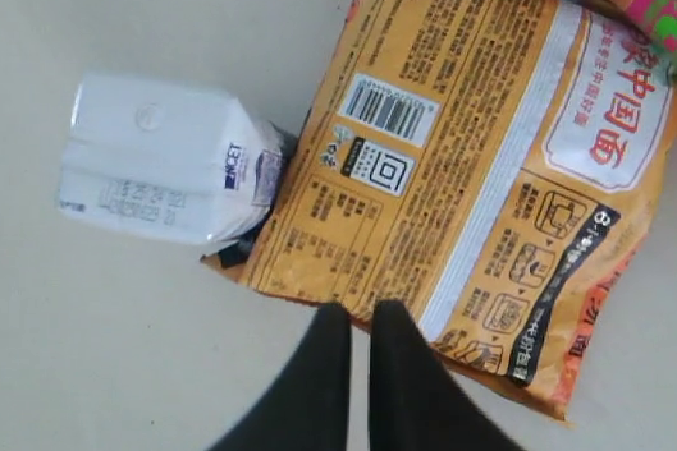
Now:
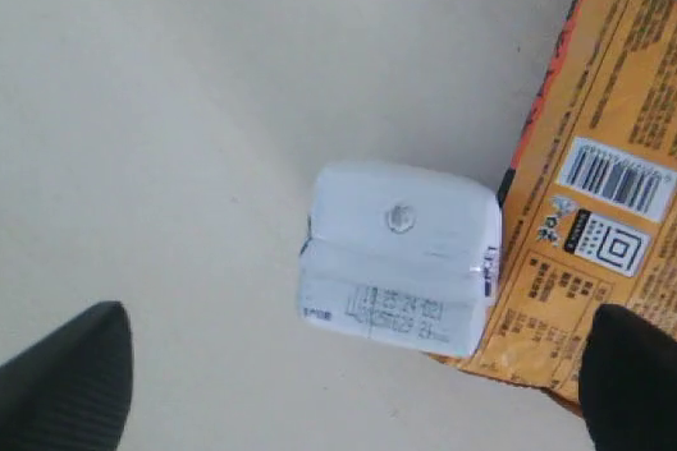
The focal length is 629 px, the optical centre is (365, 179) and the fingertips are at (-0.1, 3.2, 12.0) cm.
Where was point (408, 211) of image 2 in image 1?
[156, 111]
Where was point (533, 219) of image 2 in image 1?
[317, 147]
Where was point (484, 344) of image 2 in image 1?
[271, 261]
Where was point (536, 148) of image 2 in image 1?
[328, 86]
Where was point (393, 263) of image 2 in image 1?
[142, 158]
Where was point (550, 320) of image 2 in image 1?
[330, 237]
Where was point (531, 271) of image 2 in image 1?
[313, 193]
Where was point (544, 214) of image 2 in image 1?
[326, 142]
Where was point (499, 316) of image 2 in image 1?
[285, 235]
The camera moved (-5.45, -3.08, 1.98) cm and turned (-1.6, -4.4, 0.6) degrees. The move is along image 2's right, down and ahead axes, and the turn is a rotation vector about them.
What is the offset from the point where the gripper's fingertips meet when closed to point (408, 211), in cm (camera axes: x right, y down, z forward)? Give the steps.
Same point in image 1: (156, 111)
Lens distortion: small
Without the rotation = (156, 111) rotated by (1.6, 4.4, -0.6) degrees = (207, 97)
Shift in x = 207 - 408 = -201 px
Pixels from centre = 207 - 365 = -158 px
Depth = (focal length × move right - pixels from centre × move ahead) / shift = (629 × (-5.45) - (-158) × 1.98) / (-201) = (-3428.05 - (-312.84)) / (-201) = -3115.21 / (-201) = 15.5 cm
Right of the camera = (x - centre x) × depth / focal length = (408 - 365) × 15.5 / 629 = 1.1 cm
Down from the camera = (y - centre y) × depth / focal length = (211 - 179) × 15.5 / 629 = 0.8 cm
From the fingertips = (right, down, depth) - fingertips = (1.1, 0.8, 15.5) - (-0.1, 3.2, 12.0) = (1.2, -2.4, 3.5) cm
Would the fingertips close on that exact spot? no
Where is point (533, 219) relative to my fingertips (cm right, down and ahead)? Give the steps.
Same point in image 1: (317, 147)
Lens distortion: small
Without the rotation = (317, 147) rotated by (1.6, 4.4, -0.6) degrees = (365, 130)
Shift in x = 365 - 533 = -168 px
Pixels from centre = 365 - 365 = 0 px
Depth = (focal length × move right - pixels from centre × move ahead) / shift = (629 × (-5.45) - 0 × 1.98) / (-168) = (-3428.05 - 0) / (-168) = -3428.05 / (-168) = 20.4 cm
Right of the camera = (x - centre x) × depth / focal length = (533 - 365) × 20.4 / 629 = 5.4 cm
Down from the camera = (y - centre y) × depth / focal length = (219 - 179) × 20.4 / 629 = 1.3 cm
From the fingertips = (right, down, depth) - fingertips = (5.4, 1.3, 20.4) - (-0.1, 3.2, 12.0) = (5.5, -1.9, 8.4) cm
Would the fingertips close on that exact spot? no
